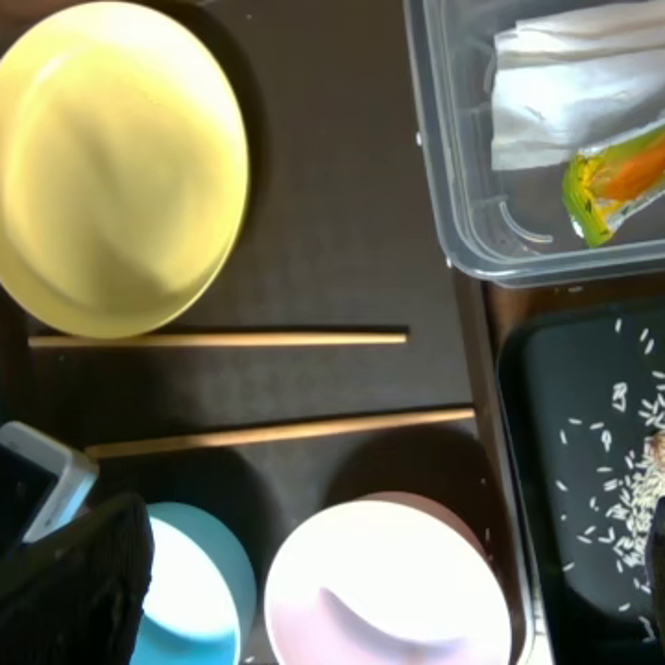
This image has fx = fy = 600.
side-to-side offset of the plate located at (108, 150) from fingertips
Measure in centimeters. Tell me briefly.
It's 16.8 centimeters left.
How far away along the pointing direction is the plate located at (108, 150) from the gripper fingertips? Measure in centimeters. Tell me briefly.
It's 28.8 centimeters.
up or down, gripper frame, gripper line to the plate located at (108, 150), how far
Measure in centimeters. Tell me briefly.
Roughly 2.2 centimeters up.
